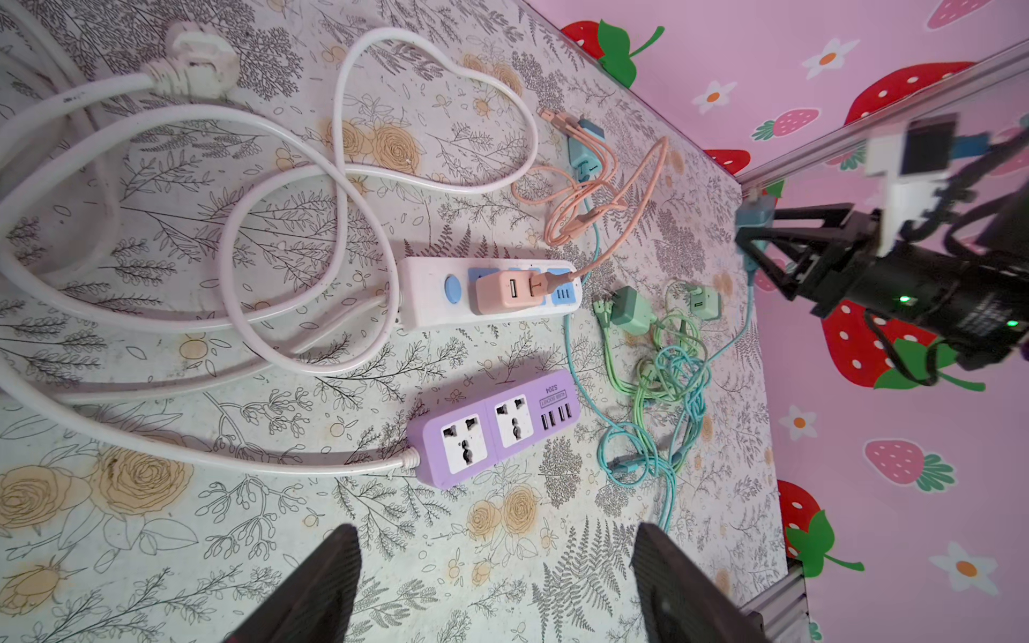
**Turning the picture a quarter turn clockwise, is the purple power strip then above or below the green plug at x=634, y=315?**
above

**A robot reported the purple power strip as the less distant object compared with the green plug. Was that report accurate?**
yes

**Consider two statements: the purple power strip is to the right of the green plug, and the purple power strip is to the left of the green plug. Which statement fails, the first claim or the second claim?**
the first claim

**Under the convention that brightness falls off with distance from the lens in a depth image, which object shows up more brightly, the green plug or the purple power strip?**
the purple power strip

